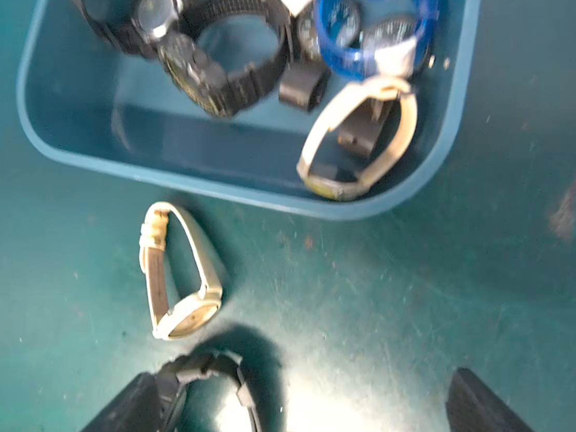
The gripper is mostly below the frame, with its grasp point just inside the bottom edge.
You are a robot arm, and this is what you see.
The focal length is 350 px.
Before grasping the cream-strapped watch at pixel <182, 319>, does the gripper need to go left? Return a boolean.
True
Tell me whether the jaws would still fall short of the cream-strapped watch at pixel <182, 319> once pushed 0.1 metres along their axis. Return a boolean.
False
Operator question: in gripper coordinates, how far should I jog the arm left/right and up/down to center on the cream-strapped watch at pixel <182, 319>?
Left: 0.063 metres; down: 0.054 metres
